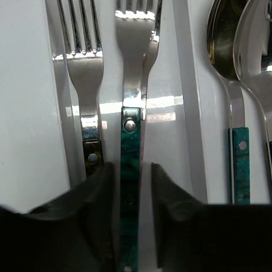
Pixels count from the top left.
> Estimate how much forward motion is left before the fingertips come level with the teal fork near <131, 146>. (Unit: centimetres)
1.4
